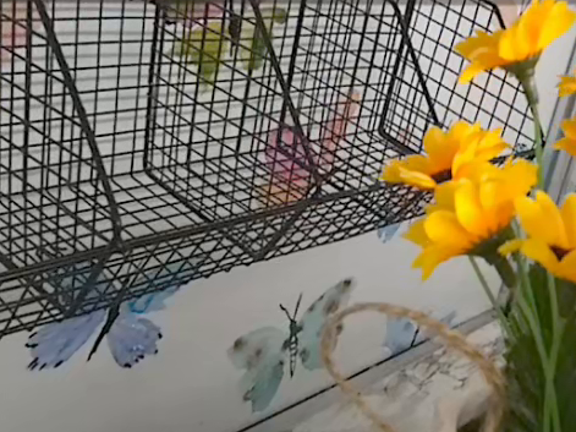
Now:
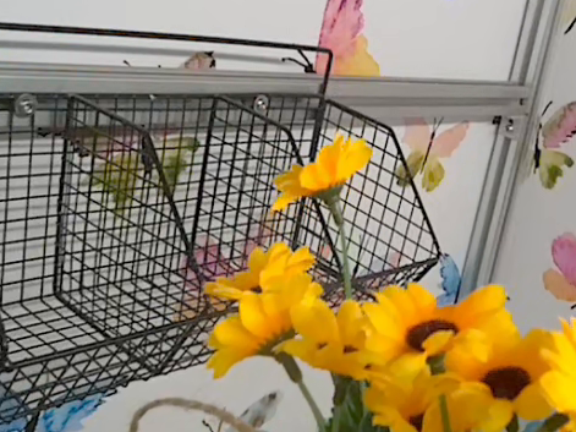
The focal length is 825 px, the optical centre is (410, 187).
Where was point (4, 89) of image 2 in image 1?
out of view
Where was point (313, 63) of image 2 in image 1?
out of view
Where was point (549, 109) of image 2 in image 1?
out of view
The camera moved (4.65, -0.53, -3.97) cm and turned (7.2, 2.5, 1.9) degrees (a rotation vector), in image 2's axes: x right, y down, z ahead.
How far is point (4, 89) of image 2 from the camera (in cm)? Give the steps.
Match in image 1: out of view, so can't triangulate
Estimated depth ≈ 46.4 cm
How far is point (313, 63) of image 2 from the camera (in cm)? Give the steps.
Match in image 1: out of view, so can't triangulate
Estimated depth ≈ 69.3 cm
